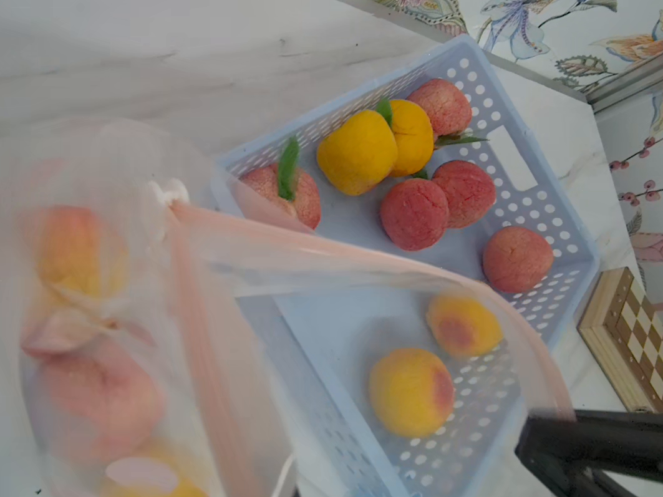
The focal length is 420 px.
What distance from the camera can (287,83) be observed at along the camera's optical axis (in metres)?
0.39

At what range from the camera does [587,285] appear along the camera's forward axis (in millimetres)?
438

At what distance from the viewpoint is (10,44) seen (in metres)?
0.25

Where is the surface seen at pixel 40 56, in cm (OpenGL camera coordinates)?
(-20.3, 12.6, -26.3)

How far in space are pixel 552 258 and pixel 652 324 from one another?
26.1cm

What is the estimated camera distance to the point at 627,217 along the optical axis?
791 mm

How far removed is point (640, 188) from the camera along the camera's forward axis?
78.1cm

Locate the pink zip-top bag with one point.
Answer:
[118,266]

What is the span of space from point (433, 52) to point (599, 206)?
0.43 m

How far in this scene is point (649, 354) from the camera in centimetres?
59.1

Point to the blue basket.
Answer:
(546, 215)

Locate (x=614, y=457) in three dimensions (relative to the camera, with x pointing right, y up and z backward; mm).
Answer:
(76, -54, -130)

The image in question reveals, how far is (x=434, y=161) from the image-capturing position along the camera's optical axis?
46.0 centimetres

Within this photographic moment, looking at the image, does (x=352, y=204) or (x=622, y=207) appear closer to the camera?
(x=352, y=204)

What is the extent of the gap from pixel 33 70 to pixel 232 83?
6.01 inches

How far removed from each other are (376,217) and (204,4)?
23.6 centimetres

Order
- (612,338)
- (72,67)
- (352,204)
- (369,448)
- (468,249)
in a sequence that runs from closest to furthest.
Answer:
(369,448)
(72,67)
(352,204)
(468,249)
(612,338)

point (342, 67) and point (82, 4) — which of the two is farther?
point (342, 67)

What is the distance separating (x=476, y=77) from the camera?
436 millimetres
